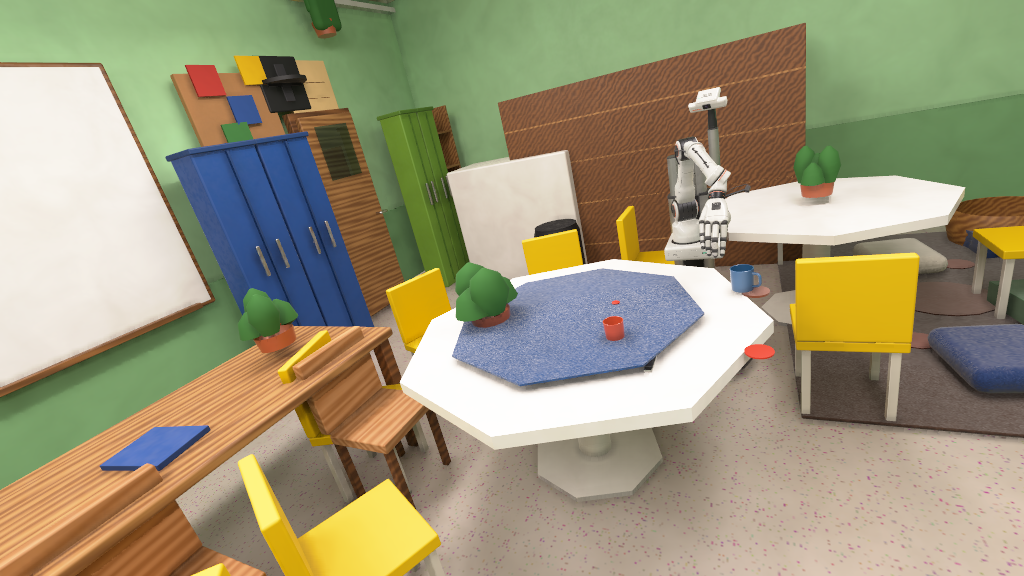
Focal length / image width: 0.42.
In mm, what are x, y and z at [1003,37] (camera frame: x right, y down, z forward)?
(3742, -1907, 3447)

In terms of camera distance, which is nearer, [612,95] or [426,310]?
[426,310]

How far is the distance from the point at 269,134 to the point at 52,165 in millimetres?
1496

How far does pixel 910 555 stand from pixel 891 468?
1.340ft

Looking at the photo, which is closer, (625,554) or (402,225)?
(625,554)

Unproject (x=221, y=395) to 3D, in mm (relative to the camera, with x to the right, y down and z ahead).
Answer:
(-1335, 494, 2081)

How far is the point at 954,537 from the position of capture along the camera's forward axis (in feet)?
5.01

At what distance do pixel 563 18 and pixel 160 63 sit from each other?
3.58 meters

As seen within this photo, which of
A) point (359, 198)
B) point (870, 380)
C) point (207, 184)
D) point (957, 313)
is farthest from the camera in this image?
point (359, 198)

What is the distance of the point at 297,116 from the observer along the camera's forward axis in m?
4.15

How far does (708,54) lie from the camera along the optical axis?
11.445 ft

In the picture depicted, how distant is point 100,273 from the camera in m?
2.89

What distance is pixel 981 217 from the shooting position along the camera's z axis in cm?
324.6

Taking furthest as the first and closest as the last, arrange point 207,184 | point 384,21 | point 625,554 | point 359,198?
point 384,21 → point 359,198 → point 207,184 → point 625,554

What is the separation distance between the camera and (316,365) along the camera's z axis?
209.6cm

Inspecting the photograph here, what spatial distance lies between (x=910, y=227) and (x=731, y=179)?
166.5 centimetres

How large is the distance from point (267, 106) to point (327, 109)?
2.155ft

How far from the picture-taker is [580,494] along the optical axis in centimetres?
200.7

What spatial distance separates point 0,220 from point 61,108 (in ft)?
2.50

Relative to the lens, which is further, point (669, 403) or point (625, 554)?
point (625, 554)

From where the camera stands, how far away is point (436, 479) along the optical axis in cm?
233.3

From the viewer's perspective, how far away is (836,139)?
13.484 feet

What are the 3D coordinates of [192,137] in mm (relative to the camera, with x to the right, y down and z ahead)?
(-2458, -1158, 3484)
